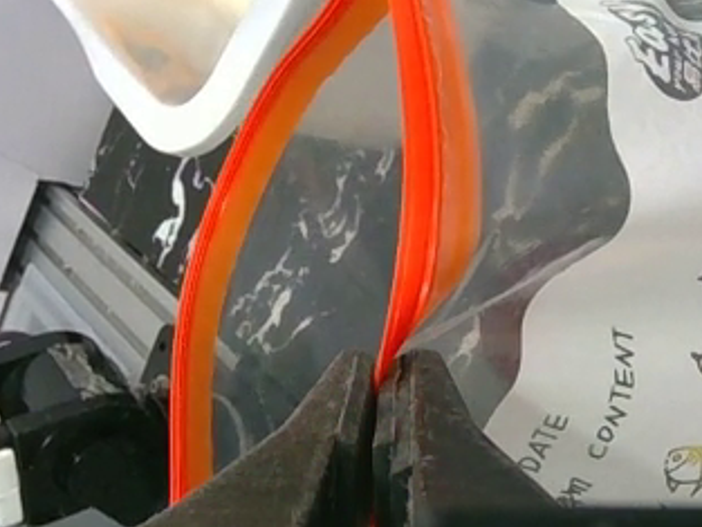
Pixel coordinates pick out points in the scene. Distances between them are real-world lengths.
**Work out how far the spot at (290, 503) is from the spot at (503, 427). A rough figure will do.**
About 0.07 m

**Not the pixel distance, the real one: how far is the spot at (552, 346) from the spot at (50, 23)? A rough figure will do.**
About 0.63 m

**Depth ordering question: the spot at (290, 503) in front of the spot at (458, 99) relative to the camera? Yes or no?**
Yes

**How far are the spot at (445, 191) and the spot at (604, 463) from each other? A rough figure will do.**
About 0.05 m

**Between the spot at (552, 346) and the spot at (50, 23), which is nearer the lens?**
The spot at (552, 346)

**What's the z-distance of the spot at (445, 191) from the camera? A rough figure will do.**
About 0.15 m

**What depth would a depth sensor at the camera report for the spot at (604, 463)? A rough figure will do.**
About 0.16 m

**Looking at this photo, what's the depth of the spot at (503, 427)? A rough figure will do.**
About 0.15 m

